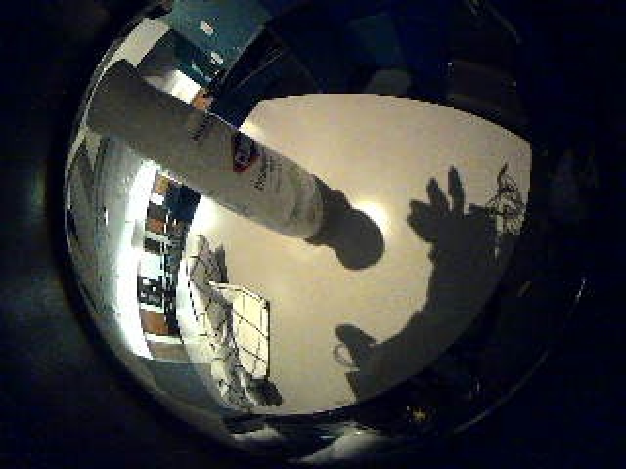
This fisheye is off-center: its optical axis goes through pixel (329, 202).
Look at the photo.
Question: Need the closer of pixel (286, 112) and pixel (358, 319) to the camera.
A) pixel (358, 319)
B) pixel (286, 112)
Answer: A) pixel (358, 319)

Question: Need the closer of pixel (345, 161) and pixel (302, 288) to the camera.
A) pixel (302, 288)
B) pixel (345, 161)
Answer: A) pixel (302, 288)

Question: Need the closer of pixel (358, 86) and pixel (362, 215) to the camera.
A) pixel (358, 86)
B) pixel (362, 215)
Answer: B) pixel (362, 215)

